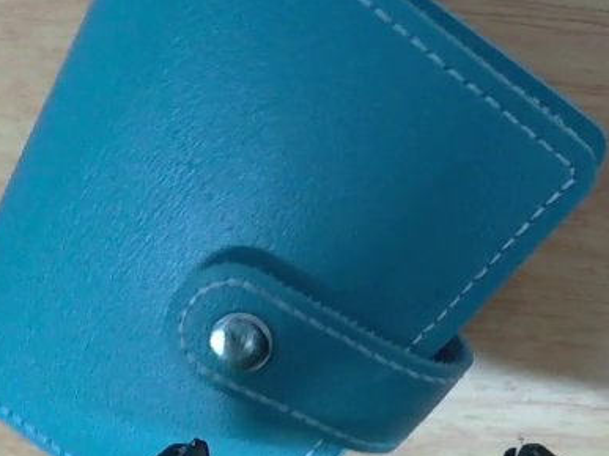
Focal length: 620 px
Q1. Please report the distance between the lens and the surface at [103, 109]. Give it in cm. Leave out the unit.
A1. 9.3

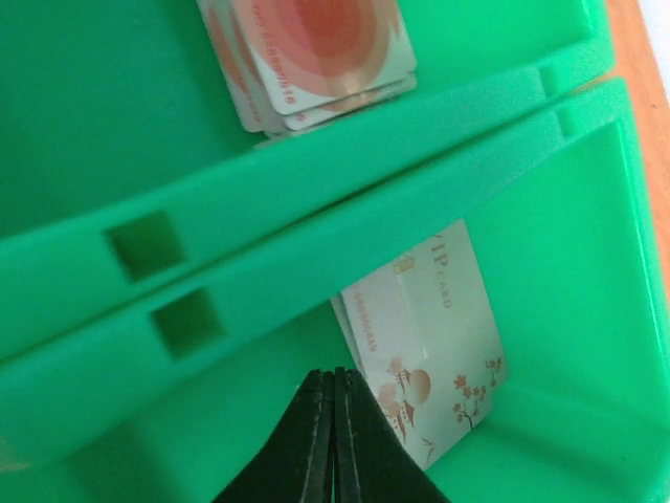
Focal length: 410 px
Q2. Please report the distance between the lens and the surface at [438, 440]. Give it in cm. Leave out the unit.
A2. 14.7

